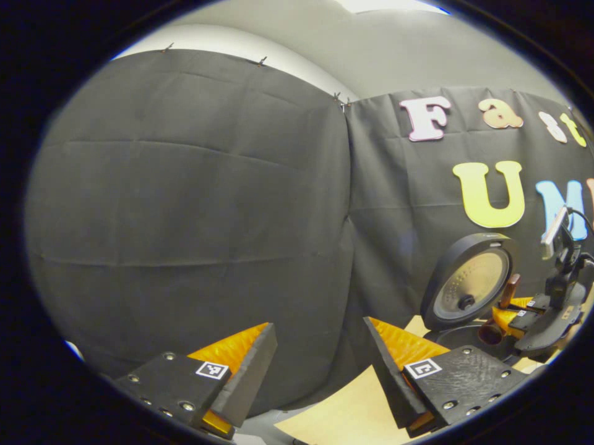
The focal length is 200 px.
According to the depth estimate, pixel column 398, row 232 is 83 centimeters from the camera.
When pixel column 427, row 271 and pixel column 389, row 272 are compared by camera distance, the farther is pixel column 389, row 272.
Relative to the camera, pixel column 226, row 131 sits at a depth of 63 centimeters.
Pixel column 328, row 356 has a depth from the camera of 77 centimeters.
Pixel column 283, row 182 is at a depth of 77 centimeters.
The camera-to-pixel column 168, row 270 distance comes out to 48 centimeters.
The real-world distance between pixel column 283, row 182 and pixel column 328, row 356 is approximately 96 centimeters.
